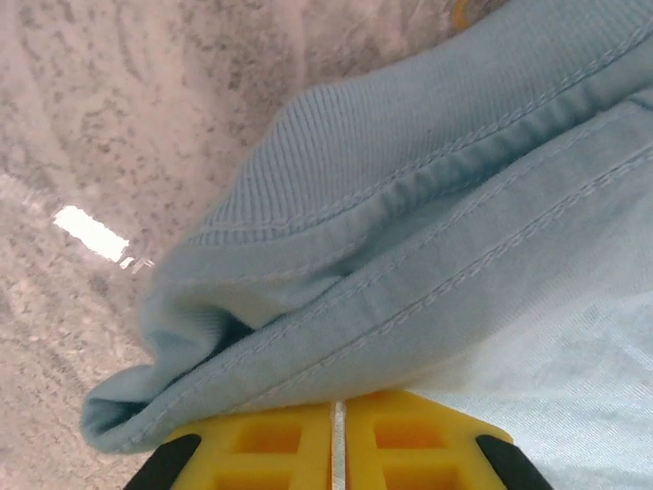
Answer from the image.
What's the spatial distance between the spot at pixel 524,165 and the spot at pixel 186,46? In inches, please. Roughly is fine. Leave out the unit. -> 2
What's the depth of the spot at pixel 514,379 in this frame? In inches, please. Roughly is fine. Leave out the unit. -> 4
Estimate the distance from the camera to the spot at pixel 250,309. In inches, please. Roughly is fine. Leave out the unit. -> 3
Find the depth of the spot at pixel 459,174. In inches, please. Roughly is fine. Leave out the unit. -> 3
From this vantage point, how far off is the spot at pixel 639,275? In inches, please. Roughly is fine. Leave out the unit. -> 3
